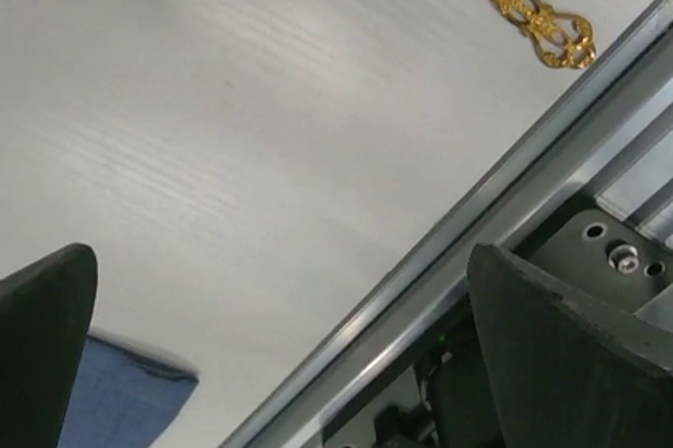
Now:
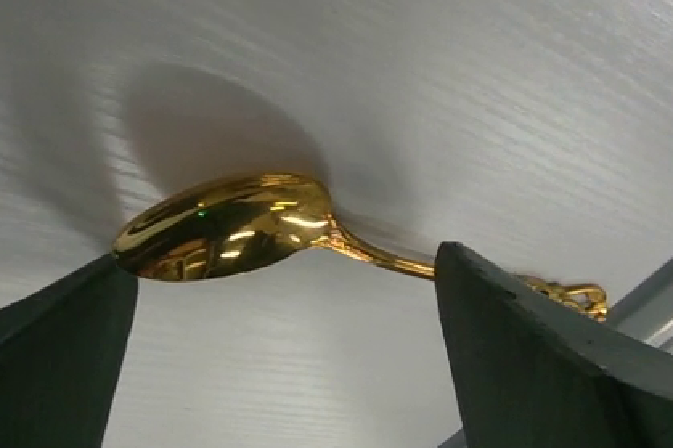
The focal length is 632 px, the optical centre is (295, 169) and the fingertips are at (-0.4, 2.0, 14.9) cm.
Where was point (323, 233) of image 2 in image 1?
out of view
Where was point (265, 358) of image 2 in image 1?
[299, 35]
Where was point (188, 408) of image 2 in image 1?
[230, 83]
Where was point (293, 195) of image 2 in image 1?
out of view
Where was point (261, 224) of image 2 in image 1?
out of view
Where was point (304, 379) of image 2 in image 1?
[328, 76]
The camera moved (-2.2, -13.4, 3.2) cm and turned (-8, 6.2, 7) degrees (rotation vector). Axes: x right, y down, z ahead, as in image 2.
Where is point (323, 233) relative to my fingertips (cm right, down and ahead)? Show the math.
Match in image 1: out of view, so can't triangulate
Estimated depth ≈ 14.3 cm
Right of the camera = (x - centre x) * depth / focal length = (323 - 295) * 14.3 / 632 = 0.6 cm
Down from the camera = (y - centre y) * depth / focal length = (233 - 169) * 14.3 / 632 = 1.4 cm
Offset = (right, down, depth) - fingertips = (0.6, 1.4, 14.3) - (-0.4, 2.0, 14.9) = (1.0, -0.6, -0.6) cm
Would closing now pinch that exact spot? yes
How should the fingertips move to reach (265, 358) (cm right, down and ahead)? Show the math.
Match in image 1: (299, 35)
Lens distortion: small
With the camera's turn undone = (299, 35) rotated by (8, -6.2, -7) degrees = (206, -57)
Parallax in y = -57 - 358 = -415 px
Pixels from centre = -57 - 169 = -226 px
Depth = (focal length * move down - pixels from centre * move ahead) / parallax = (632 * (-13.4) - (-226) * 3.2) / (-415) = (-8468.8 - (-723.2)) / (-415) = -7745.6 / (-415) = 18.7 cm
Right of the camera = (x - centre x) * depth / focal length = (265 - 295) * 18.7 / 632 = -0.9 cm
Down from the camera = (y - centre y) * depth / focal length = (358 - 169) * 18.7 / 632 = 5.6 cm
Offset = (right, down, depth) - fingertips = (-0.9, 5.6, 18.7) - (-0.4, 2.0, 14.9) = (-0.5, 3.6, 3.8) cm
Would closing now pinch that exact spot? no
